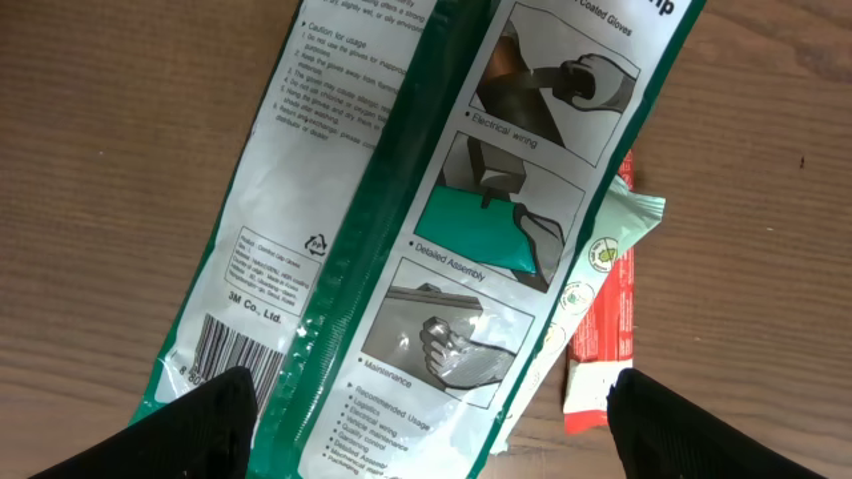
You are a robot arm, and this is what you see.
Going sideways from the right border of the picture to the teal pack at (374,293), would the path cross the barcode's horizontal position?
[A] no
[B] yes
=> A
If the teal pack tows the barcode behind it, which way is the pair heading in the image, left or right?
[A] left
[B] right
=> B
